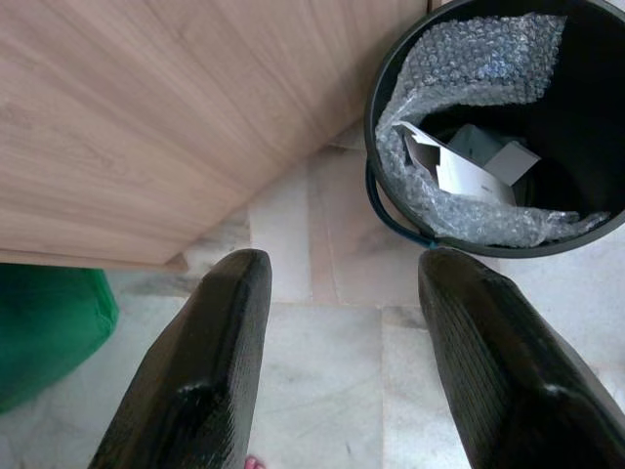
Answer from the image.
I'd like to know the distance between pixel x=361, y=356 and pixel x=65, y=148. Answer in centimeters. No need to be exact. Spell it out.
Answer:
fifty-three centimetres
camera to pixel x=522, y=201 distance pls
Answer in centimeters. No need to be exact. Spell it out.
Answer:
sixty-one centimetres
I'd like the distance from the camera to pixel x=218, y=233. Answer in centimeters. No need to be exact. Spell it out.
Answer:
seventy-eight centimetres
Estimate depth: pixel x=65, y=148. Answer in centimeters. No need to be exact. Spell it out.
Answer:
thirty-six centimetres
